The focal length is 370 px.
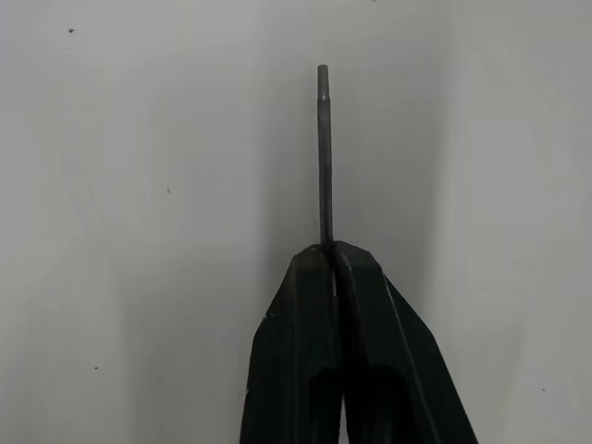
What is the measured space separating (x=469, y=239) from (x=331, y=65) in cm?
6.2

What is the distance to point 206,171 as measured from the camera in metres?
0.092

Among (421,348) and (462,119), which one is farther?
(462,119)

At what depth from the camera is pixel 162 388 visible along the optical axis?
0.333 ft

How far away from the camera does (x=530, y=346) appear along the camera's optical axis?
11.0 cm

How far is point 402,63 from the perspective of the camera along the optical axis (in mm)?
93

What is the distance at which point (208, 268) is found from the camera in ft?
0.320

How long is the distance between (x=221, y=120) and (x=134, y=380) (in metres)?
0.075

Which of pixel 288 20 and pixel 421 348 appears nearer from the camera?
pixel 421 348

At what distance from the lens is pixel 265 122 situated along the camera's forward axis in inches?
3.63

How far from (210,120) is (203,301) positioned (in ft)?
0.157

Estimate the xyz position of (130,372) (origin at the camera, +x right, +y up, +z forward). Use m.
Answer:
(-0.044, -0.042, 0.100)

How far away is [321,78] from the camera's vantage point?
0.084 meters

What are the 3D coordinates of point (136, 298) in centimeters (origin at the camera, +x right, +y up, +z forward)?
(-4.1, -2.0, 9.6)

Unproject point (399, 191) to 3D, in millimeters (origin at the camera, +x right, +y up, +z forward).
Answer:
(30, 9, 100)

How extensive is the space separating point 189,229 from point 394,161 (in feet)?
0.190

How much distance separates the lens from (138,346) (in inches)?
3.89

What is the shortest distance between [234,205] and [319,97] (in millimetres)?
35

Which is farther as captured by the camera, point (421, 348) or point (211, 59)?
point (211, 59)

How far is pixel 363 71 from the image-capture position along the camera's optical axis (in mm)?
92

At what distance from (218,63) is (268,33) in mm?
14
